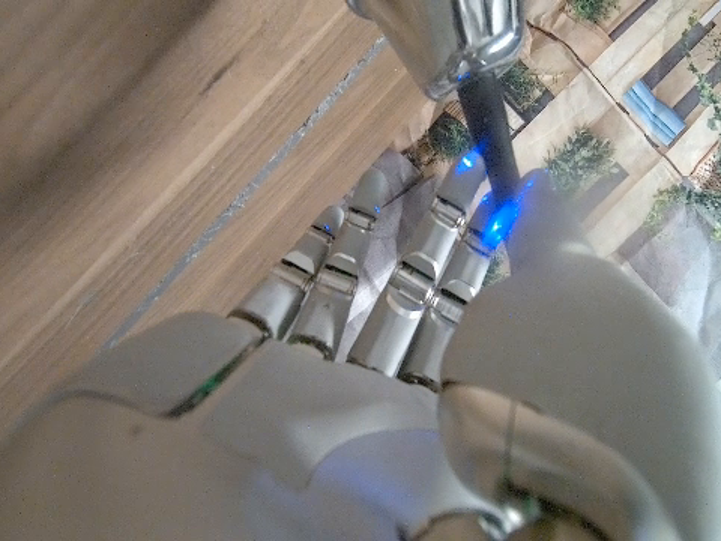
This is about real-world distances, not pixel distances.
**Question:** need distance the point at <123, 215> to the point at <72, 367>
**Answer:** ~0.160 m

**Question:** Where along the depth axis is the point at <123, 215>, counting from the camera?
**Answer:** ~0.237 m

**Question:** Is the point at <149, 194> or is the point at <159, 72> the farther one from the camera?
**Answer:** The point at <149, 194>

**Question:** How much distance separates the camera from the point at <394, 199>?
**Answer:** ~0.602 m

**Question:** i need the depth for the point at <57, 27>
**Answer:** ~0.146 m

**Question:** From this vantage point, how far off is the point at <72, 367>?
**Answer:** ~0.310 m

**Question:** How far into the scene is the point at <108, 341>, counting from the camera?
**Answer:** ~0.327 m

